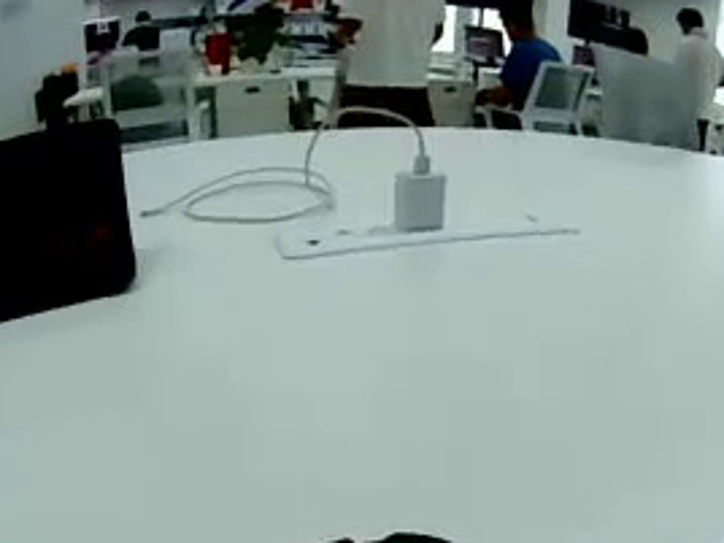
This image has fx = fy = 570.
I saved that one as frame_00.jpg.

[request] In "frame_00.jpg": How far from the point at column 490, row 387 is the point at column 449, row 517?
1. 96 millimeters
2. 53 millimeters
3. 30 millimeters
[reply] 1.
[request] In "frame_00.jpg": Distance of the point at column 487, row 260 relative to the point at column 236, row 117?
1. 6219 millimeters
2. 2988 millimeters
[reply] 2.
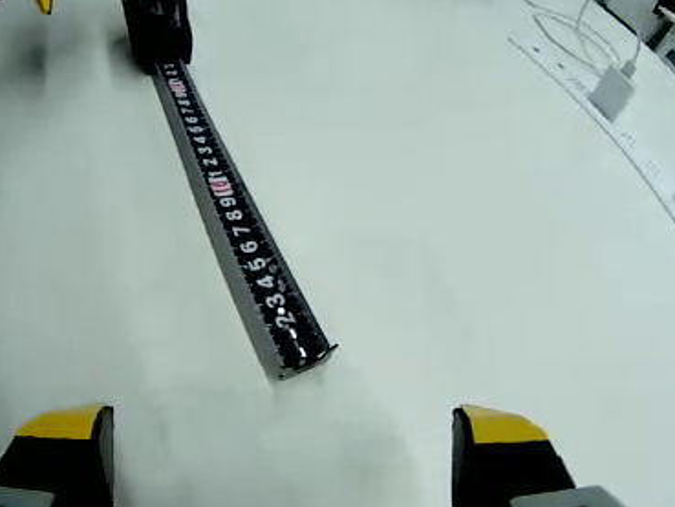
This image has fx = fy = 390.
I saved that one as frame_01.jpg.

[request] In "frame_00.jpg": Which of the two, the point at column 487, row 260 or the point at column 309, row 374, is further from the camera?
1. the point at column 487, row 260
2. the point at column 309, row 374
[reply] 1.
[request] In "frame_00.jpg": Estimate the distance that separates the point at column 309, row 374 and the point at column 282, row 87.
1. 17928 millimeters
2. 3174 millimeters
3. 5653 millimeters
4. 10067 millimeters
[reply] 2.
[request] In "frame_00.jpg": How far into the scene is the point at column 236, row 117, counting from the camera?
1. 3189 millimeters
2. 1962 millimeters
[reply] 1.
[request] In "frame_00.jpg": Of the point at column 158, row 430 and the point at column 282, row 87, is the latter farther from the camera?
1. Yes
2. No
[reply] 1.
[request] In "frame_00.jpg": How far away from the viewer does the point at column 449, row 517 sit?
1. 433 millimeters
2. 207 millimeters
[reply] 2.
